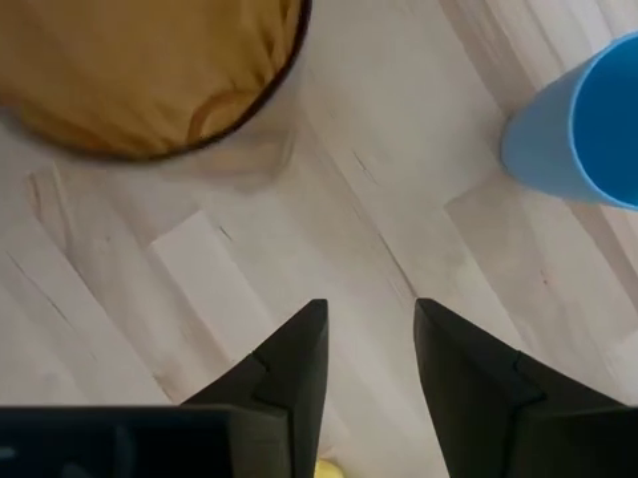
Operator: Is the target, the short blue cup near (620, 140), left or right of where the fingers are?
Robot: right
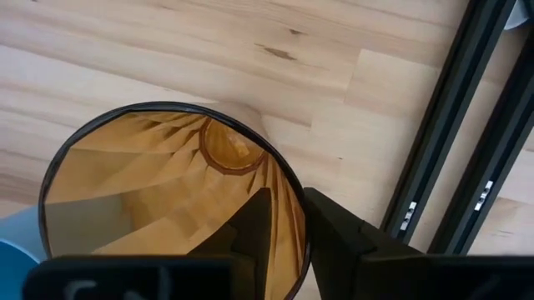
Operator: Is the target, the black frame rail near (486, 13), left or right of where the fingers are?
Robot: right
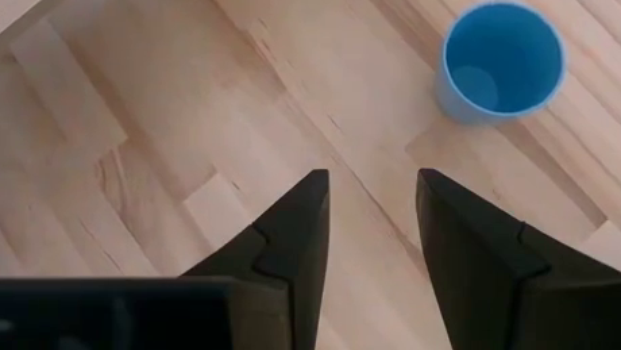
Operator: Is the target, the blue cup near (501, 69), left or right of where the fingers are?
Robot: right
